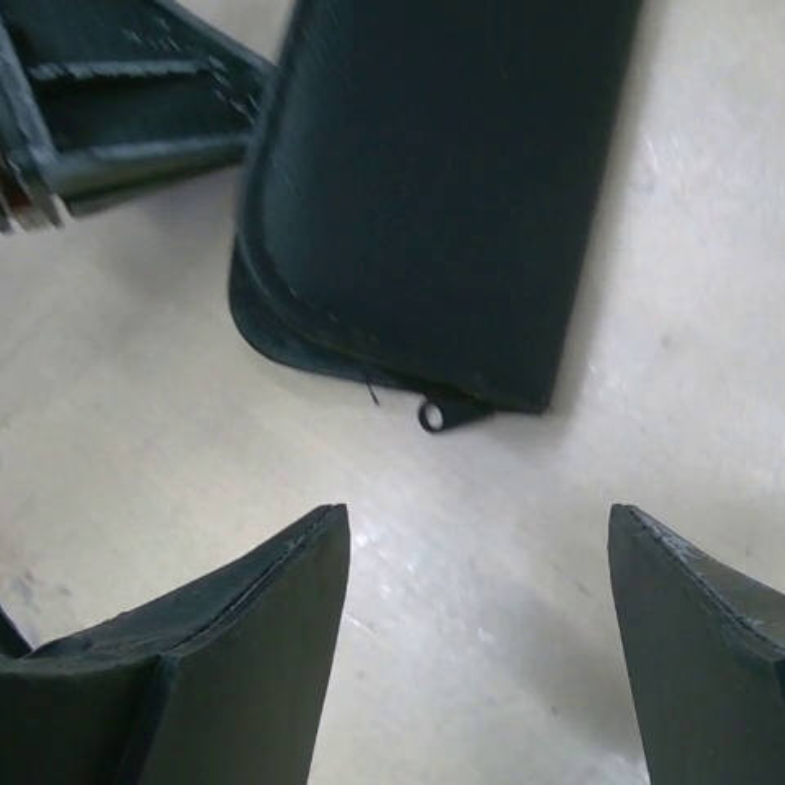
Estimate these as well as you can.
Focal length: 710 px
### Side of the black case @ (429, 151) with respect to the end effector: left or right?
left

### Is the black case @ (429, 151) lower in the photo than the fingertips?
no

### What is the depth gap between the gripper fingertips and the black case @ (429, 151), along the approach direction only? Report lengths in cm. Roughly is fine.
7

